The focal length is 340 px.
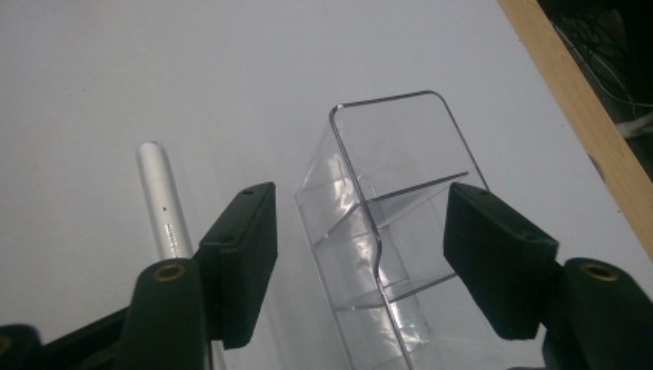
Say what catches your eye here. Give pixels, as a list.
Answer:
- clear box [393,232]

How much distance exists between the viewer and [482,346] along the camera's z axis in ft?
0.749

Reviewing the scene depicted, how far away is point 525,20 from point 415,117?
34.8 centimetres

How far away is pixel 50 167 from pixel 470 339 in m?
0.291

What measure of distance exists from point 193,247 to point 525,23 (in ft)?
1.468

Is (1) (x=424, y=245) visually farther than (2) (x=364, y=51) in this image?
No

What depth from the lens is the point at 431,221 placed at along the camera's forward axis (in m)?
0.255

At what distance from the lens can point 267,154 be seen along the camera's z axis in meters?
0.240

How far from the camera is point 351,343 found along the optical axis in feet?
0.688

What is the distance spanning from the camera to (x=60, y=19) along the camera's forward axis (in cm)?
23.7

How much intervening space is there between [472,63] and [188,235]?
0.301 metres

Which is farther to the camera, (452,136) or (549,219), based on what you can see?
(549,219)

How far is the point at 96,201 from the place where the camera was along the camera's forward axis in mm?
199

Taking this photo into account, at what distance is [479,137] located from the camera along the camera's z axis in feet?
0.978

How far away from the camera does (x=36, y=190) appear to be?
19.3 centimetres

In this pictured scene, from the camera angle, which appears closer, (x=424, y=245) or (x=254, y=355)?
(x=254, y=355)

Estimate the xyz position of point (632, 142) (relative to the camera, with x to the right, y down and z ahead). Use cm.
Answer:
(133.8, -18.4, 145.3)

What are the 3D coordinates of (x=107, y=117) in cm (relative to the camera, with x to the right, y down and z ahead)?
(-14.5, -4.4, 21.9)
